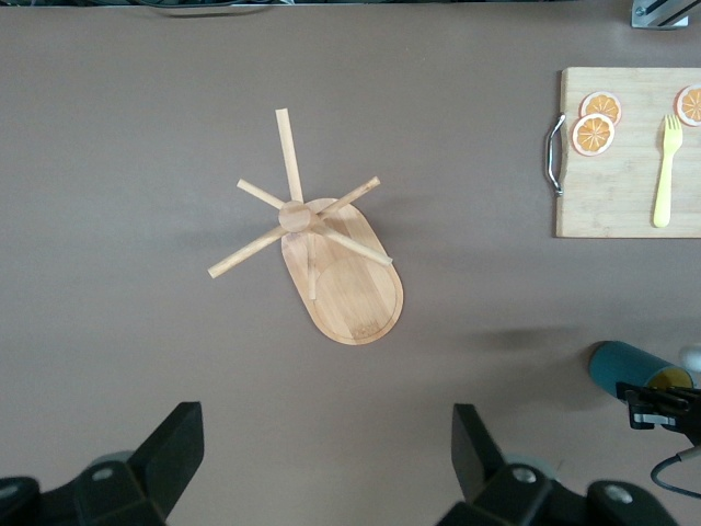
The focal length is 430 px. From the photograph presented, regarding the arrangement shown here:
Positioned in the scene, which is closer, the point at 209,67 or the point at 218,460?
the point at 209,67

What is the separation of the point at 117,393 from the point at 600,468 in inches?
29.33

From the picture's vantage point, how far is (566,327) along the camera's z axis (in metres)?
0.64

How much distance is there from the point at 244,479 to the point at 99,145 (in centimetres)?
53.4

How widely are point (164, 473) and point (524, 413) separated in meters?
0.63

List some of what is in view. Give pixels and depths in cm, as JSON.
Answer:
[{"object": "cup", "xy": [627, 367], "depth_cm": 55.3}, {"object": "rack", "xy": [345, 275], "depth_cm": 61.1}]

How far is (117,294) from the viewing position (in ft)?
2.01

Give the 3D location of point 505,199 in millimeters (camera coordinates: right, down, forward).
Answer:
(221, -99, 618)

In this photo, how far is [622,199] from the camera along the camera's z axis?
1.988 feet

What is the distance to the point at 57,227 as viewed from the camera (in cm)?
60.2

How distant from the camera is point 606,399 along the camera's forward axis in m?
0.65

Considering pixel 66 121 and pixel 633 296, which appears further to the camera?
pixel 633 296

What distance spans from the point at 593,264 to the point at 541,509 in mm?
622

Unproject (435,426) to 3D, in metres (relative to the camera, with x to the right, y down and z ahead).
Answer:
(0.124, 0.241, 0.642)

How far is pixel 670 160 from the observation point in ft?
1.97

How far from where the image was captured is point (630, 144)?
600mm

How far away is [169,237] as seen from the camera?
1.995ft
